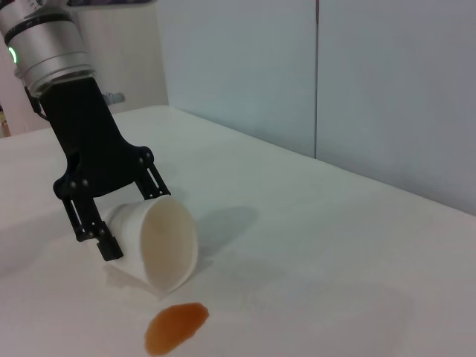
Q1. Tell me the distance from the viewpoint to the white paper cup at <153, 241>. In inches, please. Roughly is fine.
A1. 15 in

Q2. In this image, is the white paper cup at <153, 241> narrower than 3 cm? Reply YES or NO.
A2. NO

